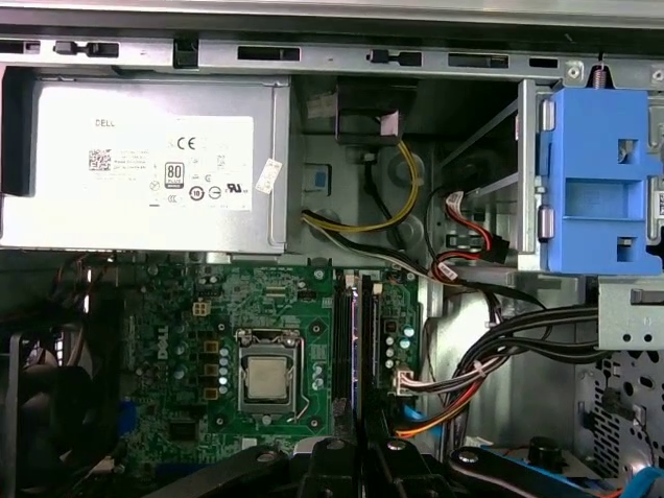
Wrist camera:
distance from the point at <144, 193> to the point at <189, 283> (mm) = 152
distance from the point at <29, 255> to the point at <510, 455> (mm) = 362
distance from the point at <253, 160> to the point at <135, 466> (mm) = 277
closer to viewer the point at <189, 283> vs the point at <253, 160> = point at <253, 160>
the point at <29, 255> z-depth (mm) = 219
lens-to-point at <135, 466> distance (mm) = 321
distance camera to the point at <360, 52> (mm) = 181
